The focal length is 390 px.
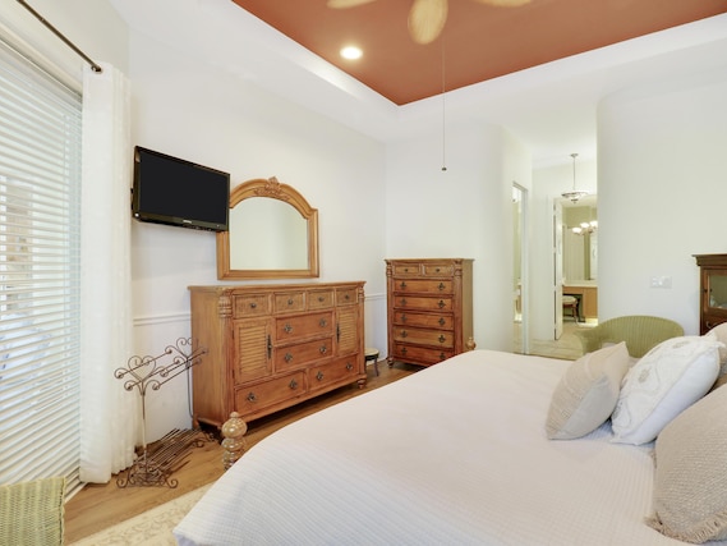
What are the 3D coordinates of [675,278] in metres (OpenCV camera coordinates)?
(2.58, 0.04, 3.21)

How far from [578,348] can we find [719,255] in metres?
2.96

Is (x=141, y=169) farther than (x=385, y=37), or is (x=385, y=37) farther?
(x=385, y=37)

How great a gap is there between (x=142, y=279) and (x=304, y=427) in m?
1.82

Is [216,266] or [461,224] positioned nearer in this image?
[216,266]

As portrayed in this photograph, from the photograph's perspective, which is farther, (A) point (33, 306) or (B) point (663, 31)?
(B) point (663, 31)

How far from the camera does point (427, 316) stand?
13.5 ft

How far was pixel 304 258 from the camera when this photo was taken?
12.3 feet

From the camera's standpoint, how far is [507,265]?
4.61m

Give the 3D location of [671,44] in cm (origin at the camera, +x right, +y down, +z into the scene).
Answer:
(223, -166, 281)

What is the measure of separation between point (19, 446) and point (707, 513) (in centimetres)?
238

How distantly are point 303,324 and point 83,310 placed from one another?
4.81ft

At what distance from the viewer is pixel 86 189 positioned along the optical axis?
2069 millimetres

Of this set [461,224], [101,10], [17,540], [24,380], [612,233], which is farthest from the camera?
[461,224]

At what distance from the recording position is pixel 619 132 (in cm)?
343

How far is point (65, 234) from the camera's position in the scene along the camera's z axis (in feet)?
6.91

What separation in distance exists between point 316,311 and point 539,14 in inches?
106

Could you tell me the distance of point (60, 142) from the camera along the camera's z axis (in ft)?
6.74

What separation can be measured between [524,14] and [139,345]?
3386mm

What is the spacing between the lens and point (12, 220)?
1.75m

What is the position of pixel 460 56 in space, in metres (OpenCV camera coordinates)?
(0.79, -1.76, 3.17)

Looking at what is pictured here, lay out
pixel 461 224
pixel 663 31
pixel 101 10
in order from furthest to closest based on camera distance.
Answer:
pixel 461 224 → pixel 663 31 → pixel 101 10

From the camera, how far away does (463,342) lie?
13.1ft
